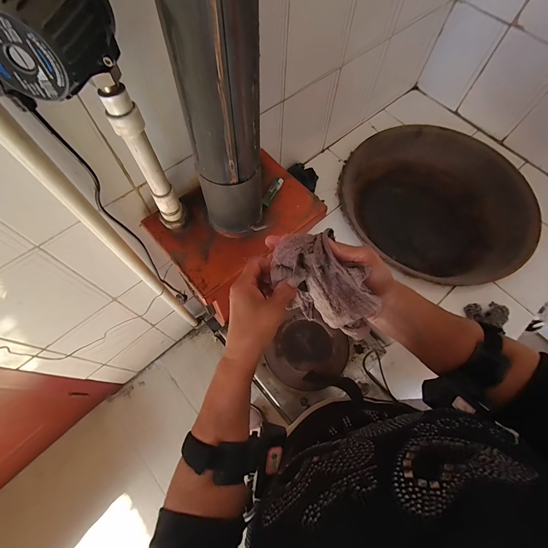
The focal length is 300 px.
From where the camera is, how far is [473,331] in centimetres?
32.1

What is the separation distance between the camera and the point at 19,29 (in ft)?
0.760

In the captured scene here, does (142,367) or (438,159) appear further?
(142,367)

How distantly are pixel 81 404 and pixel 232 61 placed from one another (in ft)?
4.240

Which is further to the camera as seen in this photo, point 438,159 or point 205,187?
point 438,159

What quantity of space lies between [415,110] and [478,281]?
76.1 cm

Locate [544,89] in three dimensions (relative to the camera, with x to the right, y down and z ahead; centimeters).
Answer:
(80.1, -54.6, 87.4)

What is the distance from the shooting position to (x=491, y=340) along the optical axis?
326mm

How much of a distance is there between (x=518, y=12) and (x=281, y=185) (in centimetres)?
85.4

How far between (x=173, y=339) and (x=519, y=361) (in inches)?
50.82

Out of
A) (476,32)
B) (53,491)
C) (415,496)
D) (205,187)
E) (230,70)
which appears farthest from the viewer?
(53,491)

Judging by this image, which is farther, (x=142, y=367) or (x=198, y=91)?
(x=142, y=367)

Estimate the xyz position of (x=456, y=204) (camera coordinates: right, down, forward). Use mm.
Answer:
(637, -243, 1033)

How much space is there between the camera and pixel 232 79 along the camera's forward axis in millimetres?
335

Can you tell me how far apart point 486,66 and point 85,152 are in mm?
1201

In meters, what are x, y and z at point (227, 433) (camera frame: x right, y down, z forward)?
(-0.047, 0.161, 0.297)

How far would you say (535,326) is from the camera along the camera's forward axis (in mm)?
1260

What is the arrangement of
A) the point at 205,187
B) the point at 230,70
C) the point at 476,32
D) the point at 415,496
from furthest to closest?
1. the point at 476,32
2. the point at 205,187
3. the point at 230,70
4. the point at 415,496

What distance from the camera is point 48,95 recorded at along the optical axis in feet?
0.913

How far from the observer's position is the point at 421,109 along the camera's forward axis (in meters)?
1.167

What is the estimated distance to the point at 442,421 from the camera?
268mm

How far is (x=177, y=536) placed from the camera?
0.281m

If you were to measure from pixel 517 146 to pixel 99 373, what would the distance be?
66.46 inches
